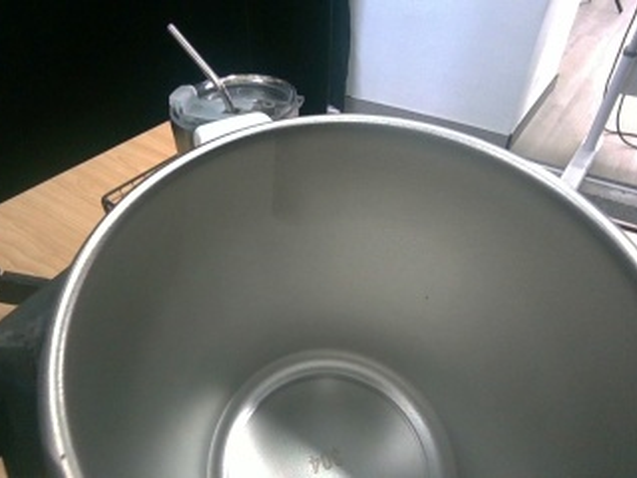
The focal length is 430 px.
1. Tell me how far it is between pixel (42,238) and the mug at (373,299). (Unit: metres) No need to be exact.
0.46 m
2. In this picture, how far from the camera is pixel (152,347)? (Unit: metres) No need to be exact.
0.08 m
3. What's the as-the-crow-flies distance from pixel (482,68) to pixel (74,70)? (Unit: metres) No need to be exact.
1.42 m
4. Looking at this photo, would you say pixel (42,238) is nearer to the camera than the mug at (373,299)? Write 1 for yes and 0 for no.
0
